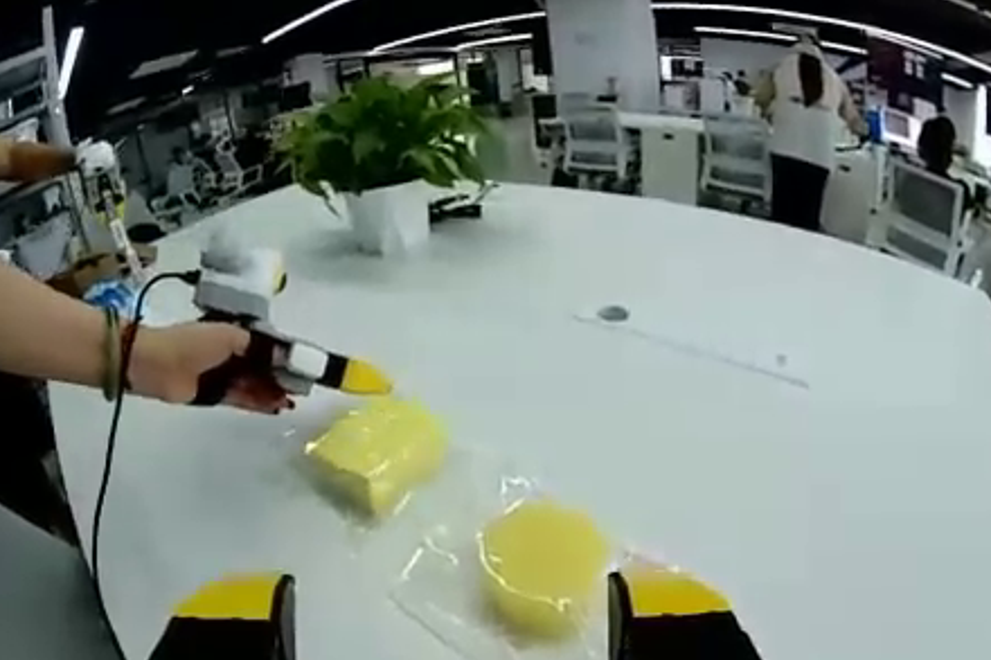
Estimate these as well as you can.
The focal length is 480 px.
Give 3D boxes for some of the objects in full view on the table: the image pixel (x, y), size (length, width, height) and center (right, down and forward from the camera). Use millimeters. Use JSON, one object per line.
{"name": "yellow sponge block", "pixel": [546, 562], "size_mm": [73, 70, 42], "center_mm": [30, 144, 255]}
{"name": "yellow sponge block", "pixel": [375, 453], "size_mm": [90, 75, 41], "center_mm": [-88, 102, 352]}

